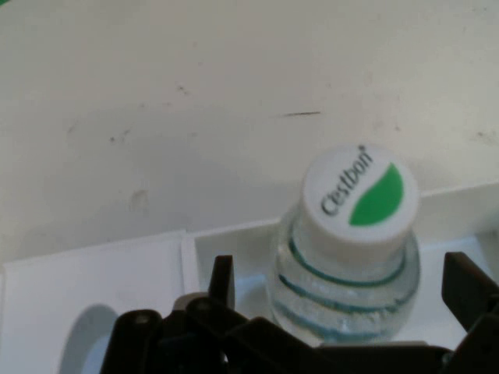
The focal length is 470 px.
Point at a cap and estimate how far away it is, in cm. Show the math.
Position in the image: (359, 202)
Endpoints: (359, 146), (359, 264)
Size in pixels = 264 - 146 = 118 px
True size ≈ 3.4 cm
Distance from the camera = focal length * true size / size in pixels = 470 * 3.4 / 118 = 13.5 cm
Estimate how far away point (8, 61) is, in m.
0.45
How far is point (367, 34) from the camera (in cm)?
42.3
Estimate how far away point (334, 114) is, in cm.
38.3
